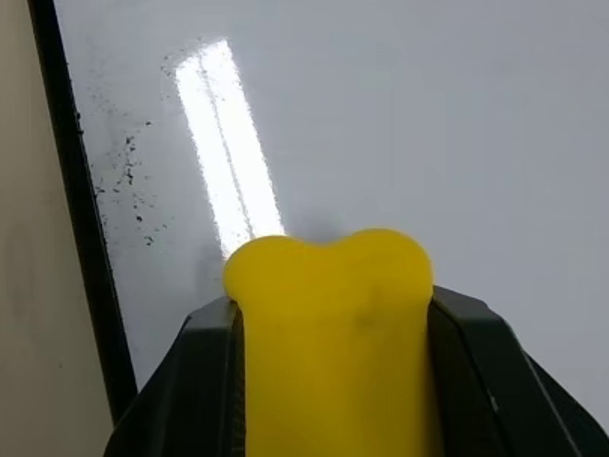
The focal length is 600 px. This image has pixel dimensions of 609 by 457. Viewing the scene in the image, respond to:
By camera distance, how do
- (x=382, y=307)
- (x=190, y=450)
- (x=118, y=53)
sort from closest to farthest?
(x=190, y=450), (x=382, y=307), (x=118, y=53)

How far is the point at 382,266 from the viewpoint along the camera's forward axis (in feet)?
0.302

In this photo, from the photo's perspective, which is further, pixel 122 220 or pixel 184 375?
pixel 122 220

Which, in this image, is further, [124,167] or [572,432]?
[124,167]

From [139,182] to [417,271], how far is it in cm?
5.9

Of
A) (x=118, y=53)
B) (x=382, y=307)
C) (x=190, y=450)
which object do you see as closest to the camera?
(x=190, y=450)

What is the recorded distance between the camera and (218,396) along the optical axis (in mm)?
66

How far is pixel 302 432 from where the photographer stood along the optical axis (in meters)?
0.080

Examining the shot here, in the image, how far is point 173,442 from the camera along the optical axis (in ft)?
0.202

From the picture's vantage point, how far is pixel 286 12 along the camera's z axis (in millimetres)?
138

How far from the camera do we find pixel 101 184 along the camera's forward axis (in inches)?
4.62

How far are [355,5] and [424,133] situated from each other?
0.035m

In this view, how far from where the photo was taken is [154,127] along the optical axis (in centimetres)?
12.3

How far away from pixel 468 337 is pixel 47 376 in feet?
0.238

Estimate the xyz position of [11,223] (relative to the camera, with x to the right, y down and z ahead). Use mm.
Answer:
(-54, -1, 106)

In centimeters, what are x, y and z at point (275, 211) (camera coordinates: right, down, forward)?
(-0.6, -0.3, 12.3)

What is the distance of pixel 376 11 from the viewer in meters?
0.144

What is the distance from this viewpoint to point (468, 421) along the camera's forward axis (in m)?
0.070

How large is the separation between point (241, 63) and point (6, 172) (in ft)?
0.177

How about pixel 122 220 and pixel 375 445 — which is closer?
pixel 375 445

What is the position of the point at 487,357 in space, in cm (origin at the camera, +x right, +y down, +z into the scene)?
(2.2, 1.6, 7.2)
